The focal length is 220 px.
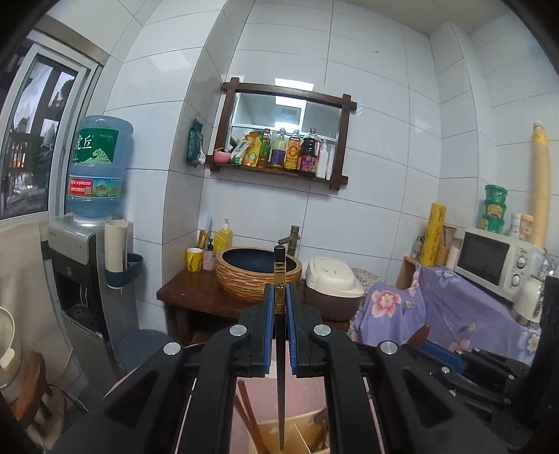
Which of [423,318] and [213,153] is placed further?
[213,153]

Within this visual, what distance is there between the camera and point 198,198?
1099mm

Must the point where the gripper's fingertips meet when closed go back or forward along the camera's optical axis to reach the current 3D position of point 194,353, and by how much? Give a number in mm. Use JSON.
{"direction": "back", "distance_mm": 64}

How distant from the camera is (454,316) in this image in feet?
2.155

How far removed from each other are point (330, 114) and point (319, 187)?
44.2 centimetres

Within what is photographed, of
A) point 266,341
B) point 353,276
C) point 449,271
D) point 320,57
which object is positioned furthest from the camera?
point 320,57

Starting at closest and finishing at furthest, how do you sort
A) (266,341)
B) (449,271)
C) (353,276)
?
(266,341) < (353,276) < (449,271)

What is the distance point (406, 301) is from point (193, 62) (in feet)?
4.524

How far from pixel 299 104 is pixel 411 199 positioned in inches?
34.70

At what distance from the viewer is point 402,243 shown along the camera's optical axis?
119.4cm

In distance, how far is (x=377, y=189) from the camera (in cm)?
113.6

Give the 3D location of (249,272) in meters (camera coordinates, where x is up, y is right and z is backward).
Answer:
(-0.140, -0.112, -0.766)

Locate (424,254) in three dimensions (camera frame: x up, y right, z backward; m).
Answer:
(-0.114, 0.813, -1.007)

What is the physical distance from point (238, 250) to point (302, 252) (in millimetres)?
367

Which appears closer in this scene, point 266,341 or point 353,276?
point 266,341

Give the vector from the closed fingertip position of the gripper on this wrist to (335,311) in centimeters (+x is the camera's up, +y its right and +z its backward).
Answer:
(-24.8, 20.5, -60.5)

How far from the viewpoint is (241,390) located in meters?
0.190

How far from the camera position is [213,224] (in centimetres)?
115.5

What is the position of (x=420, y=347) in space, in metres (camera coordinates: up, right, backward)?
(-0.094, 0.116, -0.131)

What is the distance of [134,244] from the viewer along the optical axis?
769mm

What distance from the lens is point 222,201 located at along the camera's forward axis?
113.7 cm

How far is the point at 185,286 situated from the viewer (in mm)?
845

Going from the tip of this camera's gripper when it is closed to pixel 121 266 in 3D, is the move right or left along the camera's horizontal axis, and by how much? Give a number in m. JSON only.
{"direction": "left", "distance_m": 0.547}

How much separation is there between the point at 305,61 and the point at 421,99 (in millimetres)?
834

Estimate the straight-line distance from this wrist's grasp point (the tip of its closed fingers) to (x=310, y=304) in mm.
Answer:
682

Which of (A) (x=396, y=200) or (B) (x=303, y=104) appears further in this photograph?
(A) (x=396, y=200)

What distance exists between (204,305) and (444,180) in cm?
153.0
